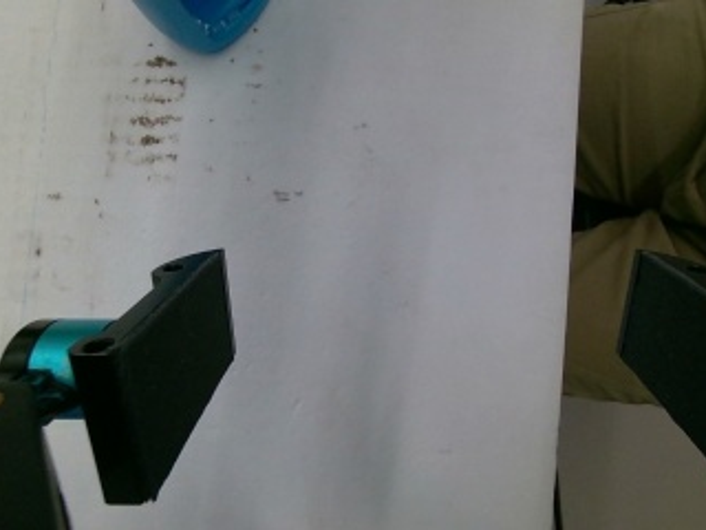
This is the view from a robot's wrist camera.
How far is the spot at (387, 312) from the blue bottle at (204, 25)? around 17.5 centimeters
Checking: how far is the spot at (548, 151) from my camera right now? around 26.4 centimeters
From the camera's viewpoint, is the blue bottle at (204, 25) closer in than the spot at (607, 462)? yep
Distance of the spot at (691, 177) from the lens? around 37.4 centimeters
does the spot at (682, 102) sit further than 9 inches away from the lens yep
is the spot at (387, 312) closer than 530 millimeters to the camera yep
